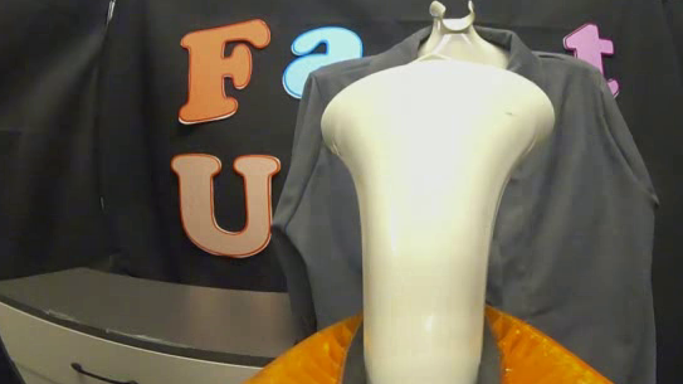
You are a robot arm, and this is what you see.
[request] closer one? the surface at [259, 338] / the dark grey jacket at [574, 213]
[reply] dark grey jacket at [574, 213]
[request] what is distance of the cream garment steamer at [425, 238] to the camera
[cm] Leave out the unit.
[reply] 11.8
[request] Need depth of the grey-topped cabinet at [147, 312] from the camera. [cm] Leave out the unit.
[reply] 56.9
[request] Estimate, in the real 3D scene, the distance from the dark grey jacket at [574, 213] to the grey-topped cabinet at [147, 312]. [cm] Leave out the unit.
[reply] 62.1
